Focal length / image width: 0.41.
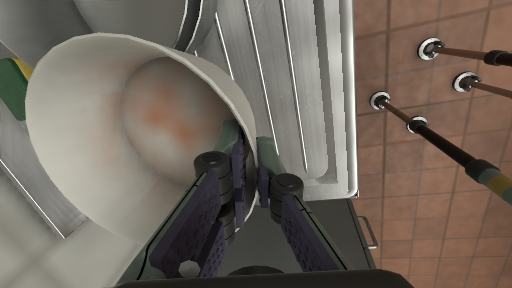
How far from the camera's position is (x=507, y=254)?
4.911 feet

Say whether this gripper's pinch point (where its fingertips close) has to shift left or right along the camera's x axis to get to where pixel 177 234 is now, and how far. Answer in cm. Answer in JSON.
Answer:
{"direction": "left", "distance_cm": 1.7}

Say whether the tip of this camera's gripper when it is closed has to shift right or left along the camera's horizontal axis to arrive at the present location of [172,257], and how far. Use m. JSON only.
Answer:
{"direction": "left", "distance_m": 0.017}

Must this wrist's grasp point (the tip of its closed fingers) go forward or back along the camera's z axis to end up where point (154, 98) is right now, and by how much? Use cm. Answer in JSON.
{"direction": "forward", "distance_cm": 3.7}

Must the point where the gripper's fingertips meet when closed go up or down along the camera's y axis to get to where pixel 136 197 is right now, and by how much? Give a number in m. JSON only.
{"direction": "down", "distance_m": 0.033}

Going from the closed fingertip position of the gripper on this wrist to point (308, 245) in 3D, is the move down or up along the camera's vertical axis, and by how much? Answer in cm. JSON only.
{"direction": "down", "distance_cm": 2.2}

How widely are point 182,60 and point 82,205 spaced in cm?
13.3

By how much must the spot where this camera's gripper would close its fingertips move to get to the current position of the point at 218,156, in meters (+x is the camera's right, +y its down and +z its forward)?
(-0.012, -0.006, -0.042)

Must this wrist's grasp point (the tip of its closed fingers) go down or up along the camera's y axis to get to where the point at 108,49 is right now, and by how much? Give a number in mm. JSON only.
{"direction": "up", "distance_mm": 62}

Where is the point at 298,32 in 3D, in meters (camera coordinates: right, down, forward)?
(0.057, -0.149, 0.291)

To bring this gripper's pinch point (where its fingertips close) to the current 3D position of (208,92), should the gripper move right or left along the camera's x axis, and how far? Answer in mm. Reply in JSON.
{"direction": "left", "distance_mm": 31}

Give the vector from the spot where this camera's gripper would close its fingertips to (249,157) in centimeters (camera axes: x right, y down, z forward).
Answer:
(-0.2, 0.0, 3.8)

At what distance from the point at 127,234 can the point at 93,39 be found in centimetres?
13.0

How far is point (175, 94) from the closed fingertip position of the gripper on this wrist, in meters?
0.08

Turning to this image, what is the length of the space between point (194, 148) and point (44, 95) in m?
0.10

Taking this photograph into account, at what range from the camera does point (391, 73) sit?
109.9 cm

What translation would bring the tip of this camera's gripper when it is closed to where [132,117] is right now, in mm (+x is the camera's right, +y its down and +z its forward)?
(-99, -33, 48)

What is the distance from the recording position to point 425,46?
1005 mm

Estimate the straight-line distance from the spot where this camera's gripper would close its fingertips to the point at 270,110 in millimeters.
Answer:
222

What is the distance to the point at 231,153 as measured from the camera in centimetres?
9.6
